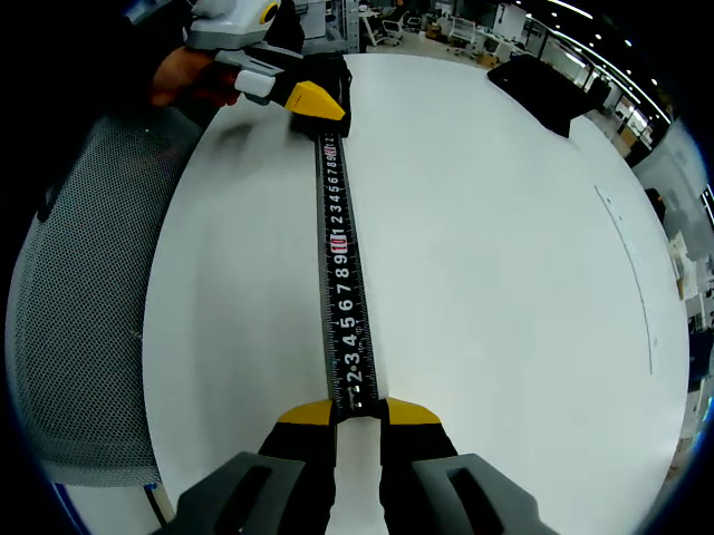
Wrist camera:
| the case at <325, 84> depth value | 6.1 in |
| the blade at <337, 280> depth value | 5.0 in |
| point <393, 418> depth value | 3.3 in |
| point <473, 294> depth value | 5.8 in |
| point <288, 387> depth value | 5.0 in |
